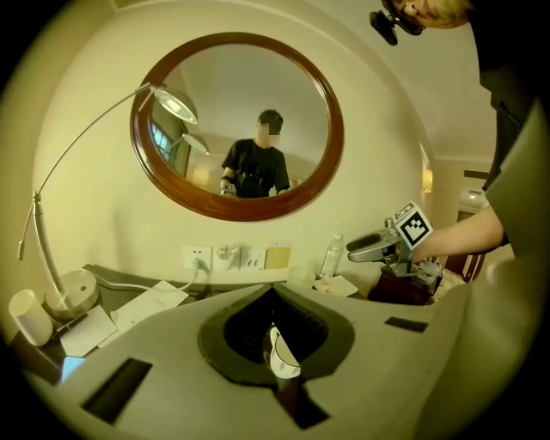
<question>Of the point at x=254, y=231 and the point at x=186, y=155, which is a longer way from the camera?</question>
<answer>The more distant is the point at x=254, y=231.</answer>
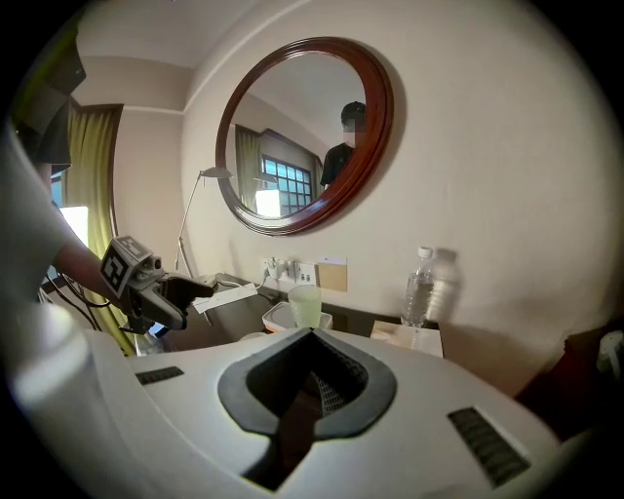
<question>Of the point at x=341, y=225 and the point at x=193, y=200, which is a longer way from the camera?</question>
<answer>The more distant is the point at x=193, y=200.</answer>
